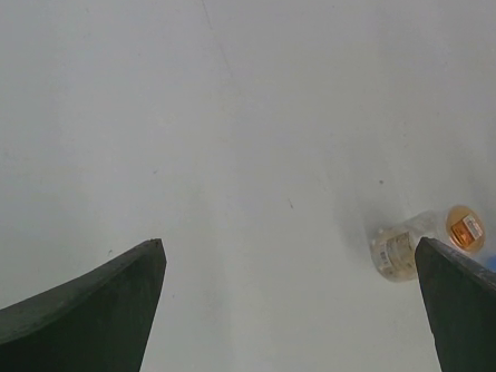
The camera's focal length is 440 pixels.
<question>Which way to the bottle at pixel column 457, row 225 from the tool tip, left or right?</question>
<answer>right</answer>
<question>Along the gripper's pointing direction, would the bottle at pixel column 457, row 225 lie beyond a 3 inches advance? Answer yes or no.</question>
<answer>Yes.</answer>
